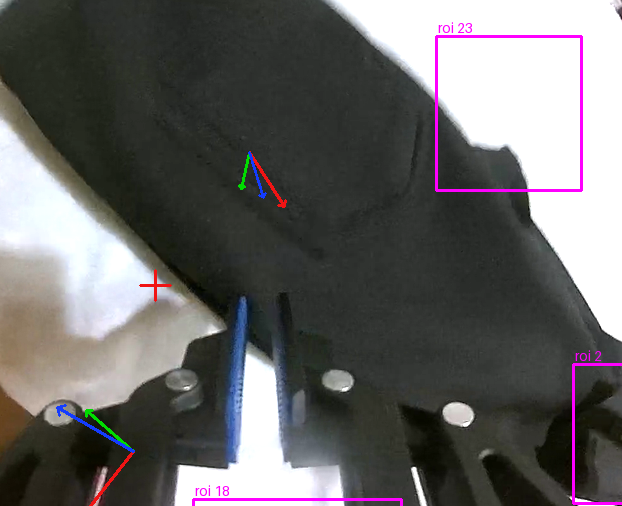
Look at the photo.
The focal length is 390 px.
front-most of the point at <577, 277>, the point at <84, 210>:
the point at <84, 210>
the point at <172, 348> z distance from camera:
0.18 m
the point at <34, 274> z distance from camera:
0.16 m
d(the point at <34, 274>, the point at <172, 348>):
0.08 m
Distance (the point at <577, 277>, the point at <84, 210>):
0.44 m
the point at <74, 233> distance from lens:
0.18 m
